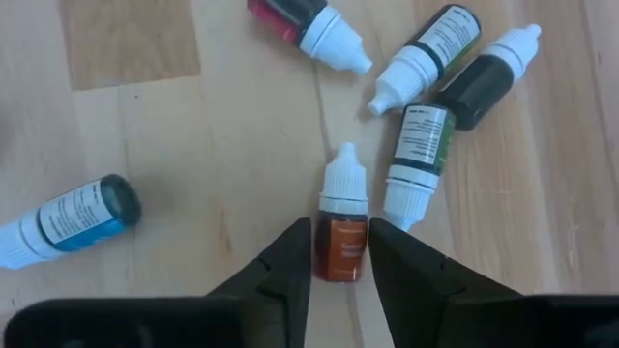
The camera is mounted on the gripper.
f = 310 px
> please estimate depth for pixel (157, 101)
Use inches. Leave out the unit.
4.6
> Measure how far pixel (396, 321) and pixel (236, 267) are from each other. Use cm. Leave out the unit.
6.2
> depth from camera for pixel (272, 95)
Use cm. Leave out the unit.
12.1
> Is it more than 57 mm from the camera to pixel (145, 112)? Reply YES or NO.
YES
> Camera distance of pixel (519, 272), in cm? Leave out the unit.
13.1
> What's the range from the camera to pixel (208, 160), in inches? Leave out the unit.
4.6
